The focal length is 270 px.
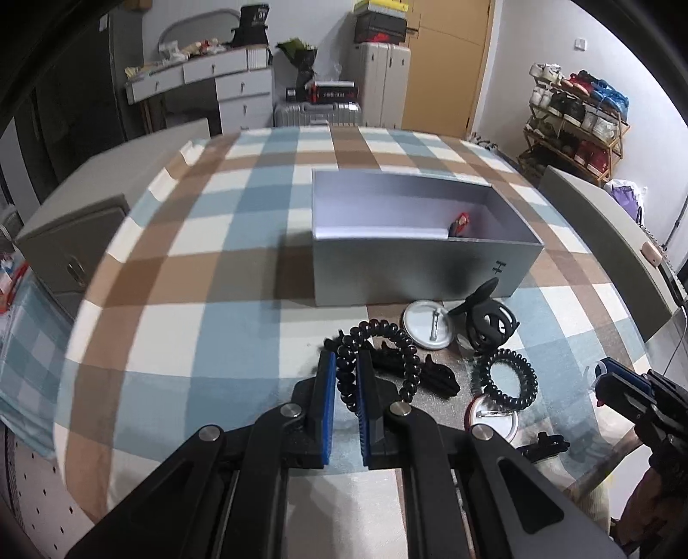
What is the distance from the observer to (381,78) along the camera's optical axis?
1171 millimetres

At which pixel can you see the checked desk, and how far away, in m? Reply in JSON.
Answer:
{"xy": [193, 301], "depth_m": 0.190}

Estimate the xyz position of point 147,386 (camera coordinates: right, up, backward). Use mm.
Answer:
(-139, -65, -141)

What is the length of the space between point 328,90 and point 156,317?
1397mm

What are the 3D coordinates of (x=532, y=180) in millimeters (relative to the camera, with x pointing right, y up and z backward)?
(1199, 726, -1268)

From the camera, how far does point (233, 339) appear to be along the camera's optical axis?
173 mm

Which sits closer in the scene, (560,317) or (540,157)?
(560,317)

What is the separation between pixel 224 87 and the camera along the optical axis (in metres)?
1.06

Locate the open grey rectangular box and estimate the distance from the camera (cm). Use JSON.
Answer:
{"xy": [412, 269], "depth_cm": 17.2}

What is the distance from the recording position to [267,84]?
44.63 inches

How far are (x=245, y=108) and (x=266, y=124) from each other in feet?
0.58

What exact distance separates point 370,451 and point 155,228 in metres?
0.33

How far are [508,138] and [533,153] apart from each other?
20.49 inches

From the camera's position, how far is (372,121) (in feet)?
4.56

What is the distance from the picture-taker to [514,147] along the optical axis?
5.099ft

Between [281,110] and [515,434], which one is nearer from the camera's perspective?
[515,434]

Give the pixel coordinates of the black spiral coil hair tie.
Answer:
[379,361]

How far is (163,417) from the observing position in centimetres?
12.9

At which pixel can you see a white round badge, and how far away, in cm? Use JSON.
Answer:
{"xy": [430, 329], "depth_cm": 18.4}

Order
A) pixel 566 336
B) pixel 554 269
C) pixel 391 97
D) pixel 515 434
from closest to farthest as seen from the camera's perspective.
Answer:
pixel 515 434 < pixel 566 336 < pixel 554 269 < pixel 391 97

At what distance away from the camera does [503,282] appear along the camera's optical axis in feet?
0.64
